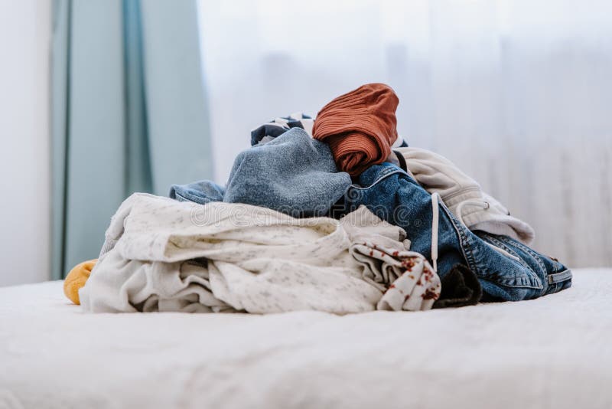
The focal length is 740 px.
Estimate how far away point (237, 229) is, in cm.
101.8
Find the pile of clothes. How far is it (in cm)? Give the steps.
Position in the image: (320, 229)
Edges: (72, 271), (523, 221)
Size in pixels = √((523 − 72)² + (271 − 221)²) = 454 px
Physical size ≈ 65.8 cm
Depth = focal length × physical size / size in pixels = 740 × 65.8 / 454 = 107.3 cm
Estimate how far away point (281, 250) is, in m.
1.00
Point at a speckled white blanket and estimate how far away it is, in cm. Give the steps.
Position in the image: (254, 260)
Edges: (101, 257), (434, 273)
Size in pixels = √((434 − 101)² + (273 − 257)²) = 333 px
Physical size ≈ 45.5 cm
Depth = focal length × physical size / size in pixels = 740 × 45.5 / 333 = 101.1 cm
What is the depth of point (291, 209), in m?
1.07
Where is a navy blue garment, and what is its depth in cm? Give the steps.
Position in the image: (456, 238)
Edges: (356, 183), (554, 292)
Size in pixels = √((554 − 356)² + (292 − 183)²) = 226 px
Physical size ≈ 34.0 cm
Depth = focal length × physical size / size in pixels = 740 × 34.0 / 226 = 111.3 cm
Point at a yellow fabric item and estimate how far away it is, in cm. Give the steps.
Position in the image: (77, 279)
Edges: (68, 299), (89, 260)
Size in pixels = √((89 − 68)² + (299 − 260)²) = 44 px
Physical size ≈ 7.0 cm
Depth = focal length × physical size / size in pixels = 740 × 7.0 / 44 = 117.7 cm
